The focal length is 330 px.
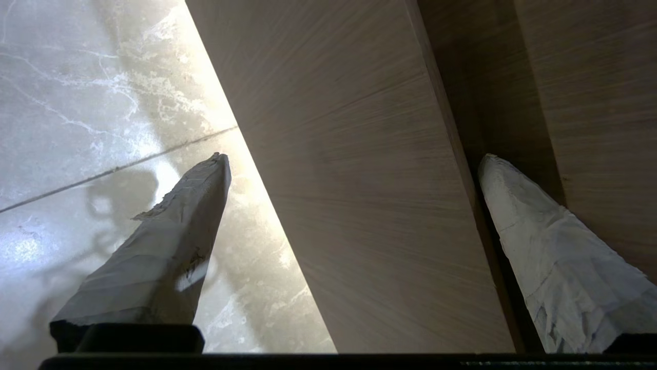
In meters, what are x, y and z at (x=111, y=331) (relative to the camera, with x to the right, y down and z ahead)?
(-0.040, 0.027, 0.060)

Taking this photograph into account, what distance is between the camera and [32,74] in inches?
17.06

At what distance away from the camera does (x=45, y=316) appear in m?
0.44

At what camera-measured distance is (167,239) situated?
0.261ft

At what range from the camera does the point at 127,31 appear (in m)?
0.48

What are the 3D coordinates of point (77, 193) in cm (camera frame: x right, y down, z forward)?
(-34.9, 0.9, 45.4)

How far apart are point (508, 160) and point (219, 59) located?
0.26m

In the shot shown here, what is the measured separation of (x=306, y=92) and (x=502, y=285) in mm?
134

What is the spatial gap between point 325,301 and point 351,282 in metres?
0.10

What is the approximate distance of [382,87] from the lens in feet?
0.44

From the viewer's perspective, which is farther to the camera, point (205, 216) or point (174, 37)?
point (174, 37)

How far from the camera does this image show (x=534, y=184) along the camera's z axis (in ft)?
0.32

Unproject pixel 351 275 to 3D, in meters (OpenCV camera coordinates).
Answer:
(0.016, 0.066, 0.245)

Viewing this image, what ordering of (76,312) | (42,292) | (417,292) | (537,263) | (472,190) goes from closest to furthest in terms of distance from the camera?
(76,312)
(537,263)
(472,190)
(417,292)
(42,292)

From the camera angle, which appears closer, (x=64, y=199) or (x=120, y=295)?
(x=120, y=295)

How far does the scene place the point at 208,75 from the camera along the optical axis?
0.54 metres

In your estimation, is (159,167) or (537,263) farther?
(159,167)

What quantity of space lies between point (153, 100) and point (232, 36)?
31.9 centimetres

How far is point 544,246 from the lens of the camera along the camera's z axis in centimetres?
8.0

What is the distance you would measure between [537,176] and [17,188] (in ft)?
1.87

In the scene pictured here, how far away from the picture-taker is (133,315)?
0.06 meters

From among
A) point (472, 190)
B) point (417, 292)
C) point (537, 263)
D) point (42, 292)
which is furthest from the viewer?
point (42, 292)

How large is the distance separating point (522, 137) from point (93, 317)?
120 mm
